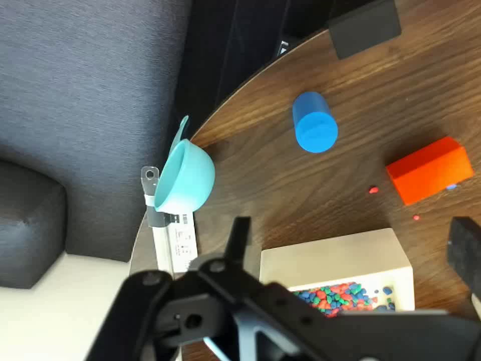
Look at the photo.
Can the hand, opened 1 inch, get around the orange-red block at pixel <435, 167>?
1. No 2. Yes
1

